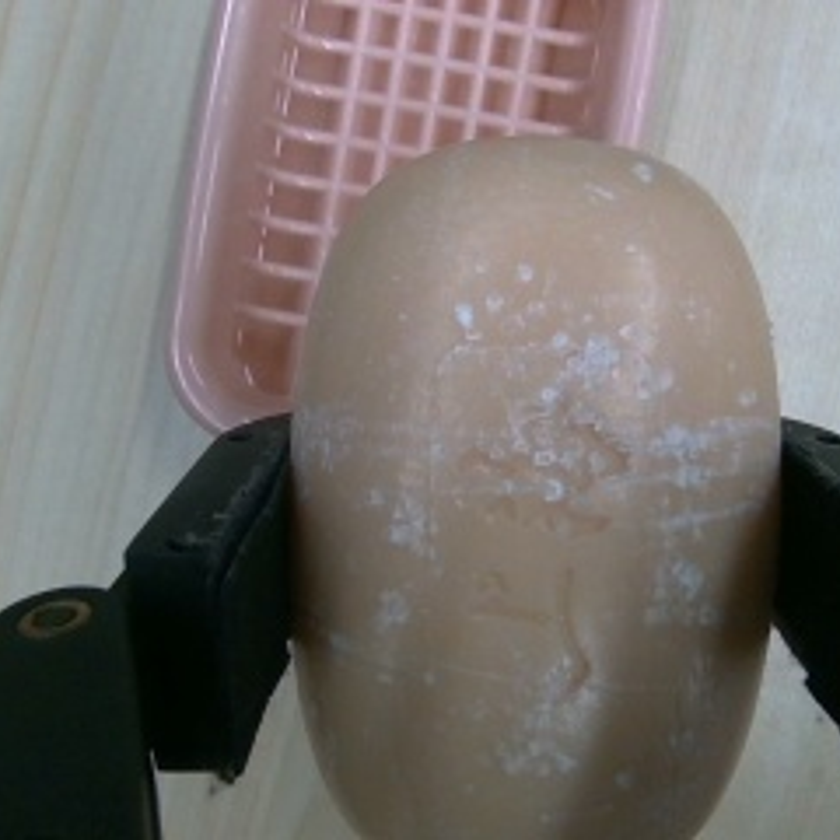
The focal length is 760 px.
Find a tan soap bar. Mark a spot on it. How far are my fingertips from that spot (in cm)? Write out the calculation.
Where the fingertips would meet: pixel (523, 470), depth ≈ 11.4 cm
Tan soap bar: pixel (537, 393), depth ≈ 7.3 cm
Forward = object depth - fingertip depth = 7.3 - 11.4 = -4.1 cm
Right of the fingertips ≈ -0.2 cm
Down from the fingertips ≈ -1.0 cm
Total distance = sqrt(forward^2 + right^2 + down^2) = sqrt((-4.1)^2 + (-0.2)^2 + (-1.0)^2) = 4.2 cm
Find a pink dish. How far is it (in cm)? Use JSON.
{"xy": [351, 82], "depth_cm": 16.6}
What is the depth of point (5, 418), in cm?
18.2
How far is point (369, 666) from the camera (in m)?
0.078
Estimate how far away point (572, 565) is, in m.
0.074
